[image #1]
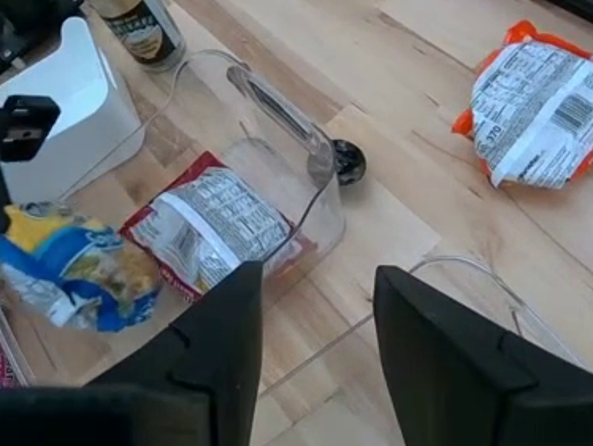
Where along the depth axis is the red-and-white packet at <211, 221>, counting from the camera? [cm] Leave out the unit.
40.0
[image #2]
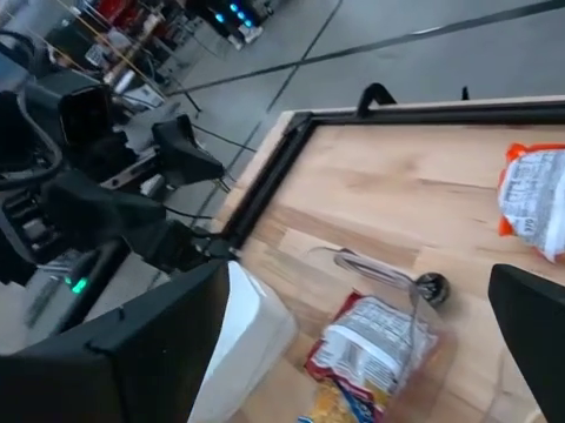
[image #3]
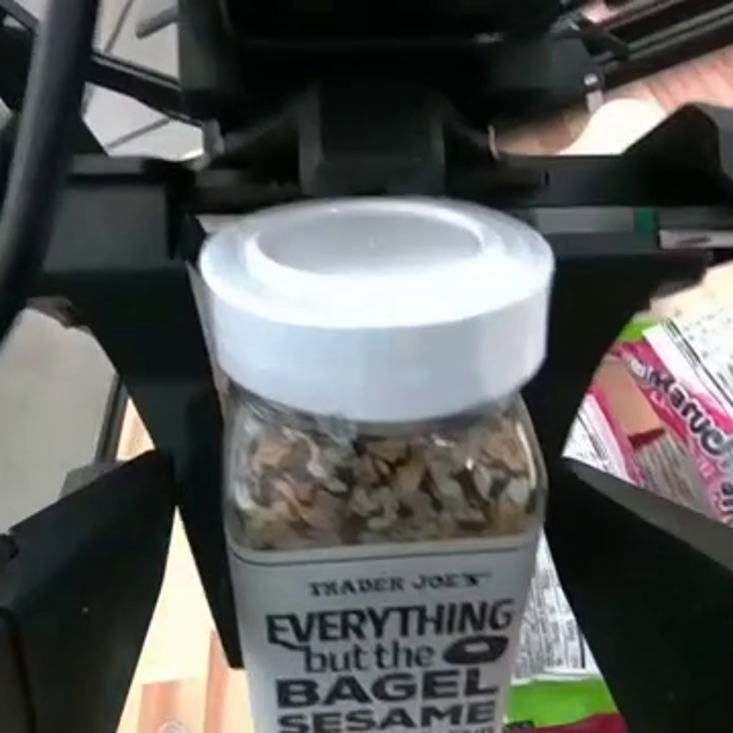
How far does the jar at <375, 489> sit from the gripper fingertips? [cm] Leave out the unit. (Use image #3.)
3.0
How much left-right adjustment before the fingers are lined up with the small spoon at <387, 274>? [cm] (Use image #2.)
right: 6.6
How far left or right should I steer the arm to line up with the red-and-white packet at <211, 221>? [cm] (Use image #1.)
left: 5.9
